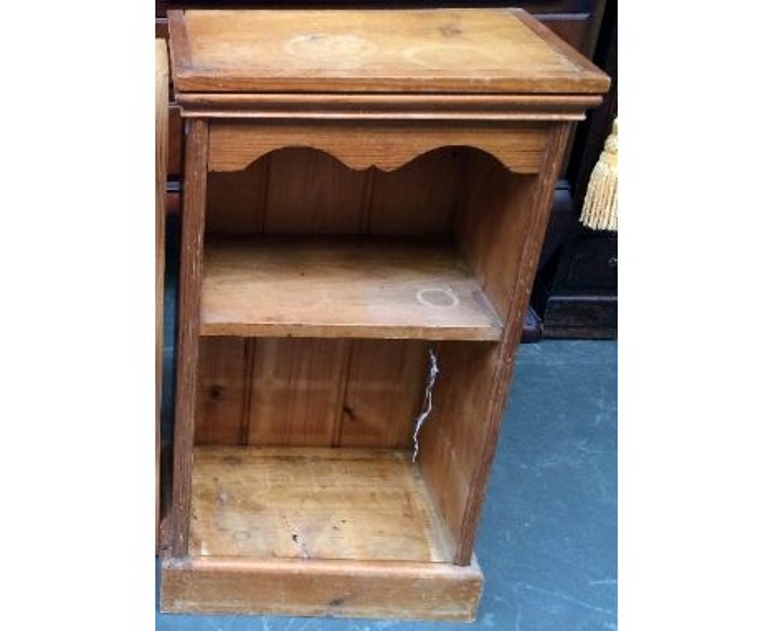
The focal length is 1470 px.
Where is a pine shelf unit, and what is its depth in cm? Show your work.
Position in the image: (354, 296)
Edges: (299, 613), (403, 14)
Size in pixels = sqrt((403 - 299)^2 + (613 - 14)^2) = 608 px
Actual size: about 87.9 cm
Distance = focal length * actual size / size in pixels = 1470 * 87.9 / 608 = 212.5 cm
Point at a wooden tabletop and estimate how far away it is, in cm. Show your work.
Position in the image: (374, 52)
Edges: (172, 48), (605, 78)
Size in pixels = sqrt((605 - 172)^2 + (78 - 48)^2) = 434 px
Actual size: about 54.9 cm
Distance = focal length * actual size / size in pixels = 1470 * 54.9 / 434 = 186.0 cm
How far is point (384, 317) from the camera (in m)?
1.979
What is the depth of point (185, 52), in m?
1.818
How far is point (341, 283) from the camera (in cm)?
205.0
